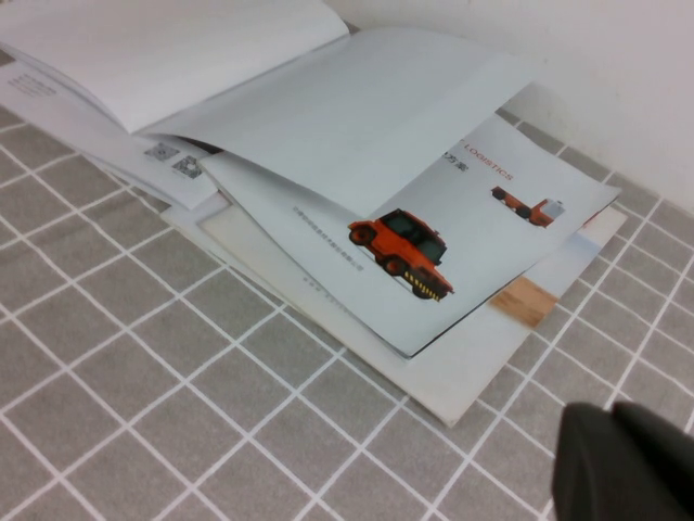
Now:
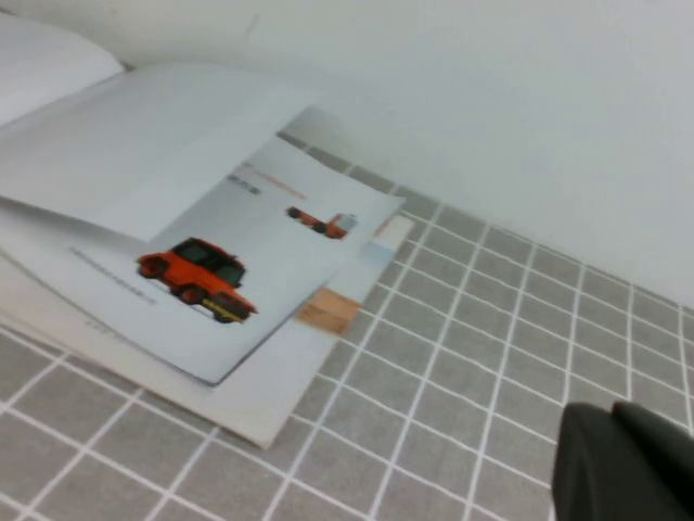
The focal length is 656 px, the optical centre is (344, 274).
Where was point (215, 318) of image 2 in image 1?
[414, 292]
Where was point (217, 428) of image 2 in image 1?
[407, 397]
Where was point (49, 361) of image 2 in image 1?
[272, 309]
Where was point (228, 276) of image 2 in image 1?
[429, 252]
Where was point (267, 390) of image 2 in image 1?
[456, 370]
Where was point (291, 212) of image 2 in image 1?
[496, 192]
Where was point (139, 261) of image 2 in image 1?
[350, 226]
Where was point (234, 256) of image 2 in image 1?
[436, 233]
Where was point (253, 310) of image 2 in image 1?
[450, 290]
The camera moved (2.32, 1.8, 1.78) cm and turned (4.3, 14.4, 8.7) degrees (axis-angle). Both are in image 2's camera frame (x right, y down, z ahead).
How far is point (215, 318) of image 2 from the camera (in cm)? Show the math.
Match in image 1: (414, 292)
Lens distortion: small
Without the rotation = (414, 292) rotated by (-4.3, -14.4, -8.7) degrees = (254, 343)
Parallax in x = 254 - 215 = 39 px
Pixels from centre = 254 - 344 = -90 px
Depth = (focal length * move right - pixels from centre * move ahead) / parallax = (656 * 2.32 - (-90) * 1.78) / 39 = (1521.92 - (-160.2)) / 39 = 1682.12 / 39 = 43.1 cm
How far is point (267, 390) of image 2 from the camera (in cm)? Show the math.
Match in image 1: (456, 370)
Lens distortion: small
Without the rotation = (456, 370) rotated by (-4.3, -14.4, -8.7) degrees = (308, 414)
Parallax in x = 308 - 267 = 41 px
Pixels from centre = 308 - 344 = -36 px
Depth = (focal length * move right - pixels from centre * move ahead) / parallax = (656 * 2.32 - (-36) * 1.78) / 41 = (1521.92 - (-64.08)) / 41 = 1586 / 41 = 38.7 cm
